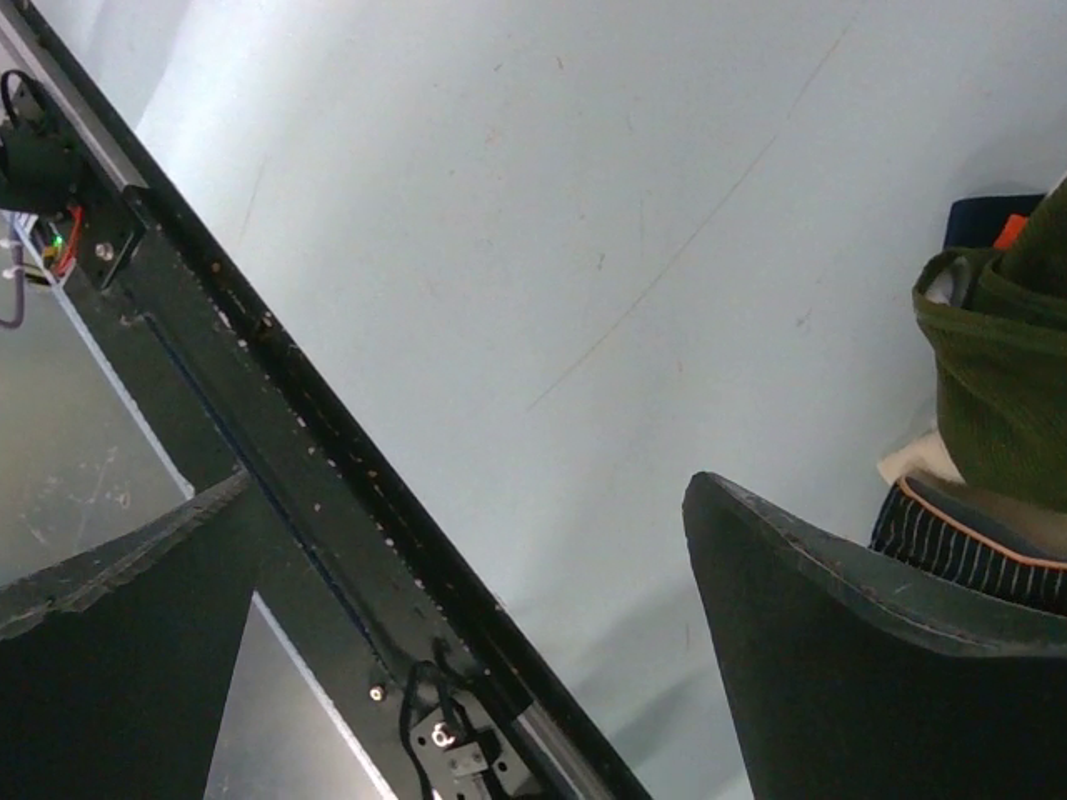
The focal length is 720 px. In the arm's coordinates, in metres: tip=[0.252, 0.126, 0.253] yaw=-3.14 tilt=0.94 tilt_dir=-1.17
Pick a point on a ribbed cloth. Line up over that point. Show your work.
Ribbed cloth: pixel (1052, 342)
Where the gripper would land: (700, 418)
Offset right in the picture ≈ 0.132 m
Offset up in the picture ≈ 0.035 m
Picture right, in the arm's axes = (cos(yaw), sin(yaw)) = (cos(-3.14), sin(-3.14)) = (-1.000, -0.002)
Picture up, in the arm's axes = (-sin(yaw), cos(yaw)) = (0.002, -1.000)
Move = offset right × picture right + offset up × picture up = 0.132 × (-1.000, -0.002) + 0.035 × (0.002, -1.000) = (-0.132, -0.035) m
Target = tip + move = (0.252, 0.126) + (-0.132, -0.035) = (0.120, 0.091) m
Length of the move = √((-0.132)² + (-0.035)²) = 0.137 m
Lined up to begin with (within 0.02 m)? 0.137 ≥ 0.02, so no
